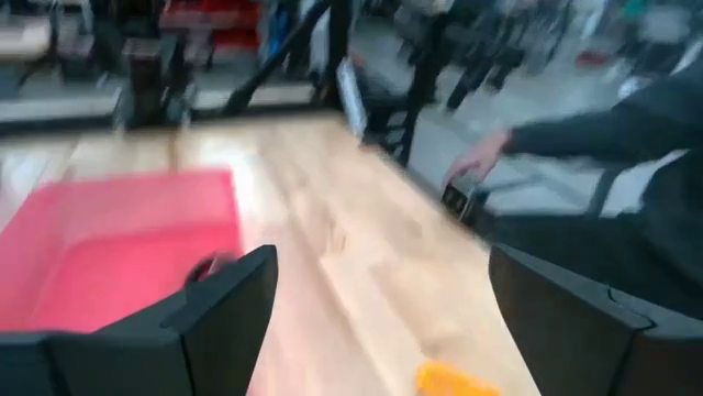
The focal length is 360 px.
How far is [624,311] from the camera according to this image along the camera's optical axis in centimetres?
6.5

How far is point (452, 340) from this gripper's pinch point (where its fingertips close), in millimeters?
244

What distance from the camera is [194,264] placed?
0.372 metres

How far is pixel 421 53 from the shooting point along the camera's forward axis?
0.834m

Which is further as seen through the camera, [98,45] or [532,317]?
[98,45]

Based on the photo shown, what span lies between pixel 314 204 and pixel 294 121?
325mm

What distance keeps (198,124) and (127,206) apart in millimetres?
339

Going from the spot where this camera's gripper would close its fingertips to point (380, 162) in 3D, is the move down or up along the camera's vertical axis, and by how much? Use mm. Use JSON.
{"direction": "up", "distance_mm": 87}

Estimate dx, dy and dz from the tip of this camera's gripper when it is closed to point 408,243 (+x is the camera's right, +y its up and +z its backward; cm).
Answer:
(5.4, -3.1, -31.7)

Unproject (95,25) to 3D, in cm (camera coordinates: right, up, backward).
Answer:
(-31.4, 21.3, -42.5)

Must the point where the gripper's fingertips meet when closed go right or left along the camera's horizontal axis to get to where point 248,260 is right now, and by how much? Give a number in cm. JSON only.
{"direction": "left", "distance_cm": 3.8}

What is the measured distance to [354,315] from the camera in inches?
13.07

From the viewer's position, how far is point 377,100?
843 millimetres

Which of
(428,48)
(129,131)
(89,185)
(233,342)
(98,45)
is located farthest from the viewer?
(428,48)

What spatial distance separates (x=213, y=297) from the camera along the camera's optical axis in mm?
71

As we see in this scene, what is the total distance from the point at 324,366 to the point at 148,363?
260 mm

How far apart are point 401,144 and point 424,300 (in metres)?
0.613

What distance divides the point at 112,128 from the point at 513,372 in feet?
2.408

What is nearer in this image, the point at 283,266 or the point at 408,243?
the point at 283,266

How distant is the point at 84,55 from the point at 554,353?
552 millimetres

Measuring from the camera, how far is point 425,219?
1.551 feet

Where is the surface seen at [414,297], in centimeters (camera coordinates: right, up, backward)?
(6.0, -9.5, -35.6)

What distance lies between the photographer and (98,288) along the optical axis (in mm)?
336

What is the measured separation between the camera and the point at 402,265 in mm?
394

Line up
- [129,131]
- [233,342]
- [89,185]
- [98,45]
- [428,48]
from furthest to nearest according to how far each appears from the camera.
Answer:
[428,48] > [129,131] > [98,45] > [89,185] > [233,342]

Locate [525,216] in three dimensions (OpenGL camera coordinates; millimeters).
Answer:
(215, -18, -445)

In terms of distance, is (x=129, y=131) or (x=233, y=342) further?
(x=129, y=131)
